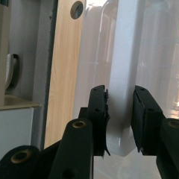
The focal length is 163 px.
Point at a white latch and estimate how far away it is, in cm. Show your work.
Pixel: (121, 81)
Opposite edges: (109, 76), (135, 78)
Size in pixels = sqrt((135 - 109)^2 + (78 - 76)^2) = 26 px
Real size ≈ 1.8 cm
Distance = focal length * real size / size in pixels = 163 * 1.8 / 26 = 11.3 cm
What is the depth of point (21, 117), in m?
1.403
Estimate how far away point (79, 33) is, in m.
0.437
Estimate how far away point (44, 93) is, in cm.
150.2
